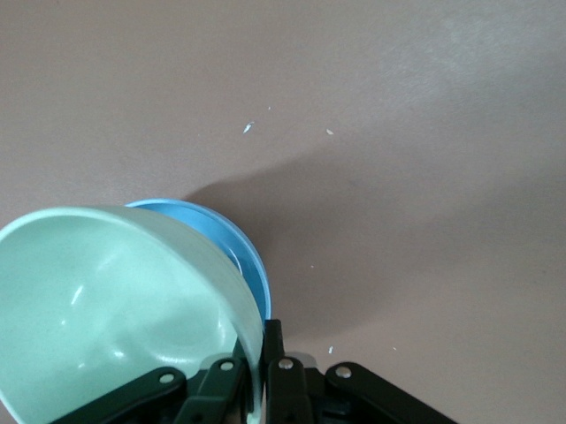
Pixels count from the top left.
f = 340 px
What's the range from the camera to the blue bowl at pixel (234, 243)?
22.7 cm

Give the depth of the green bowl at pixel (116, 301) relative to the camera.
17.2 cm

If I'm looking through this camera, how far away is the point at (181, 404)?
10.6 cm

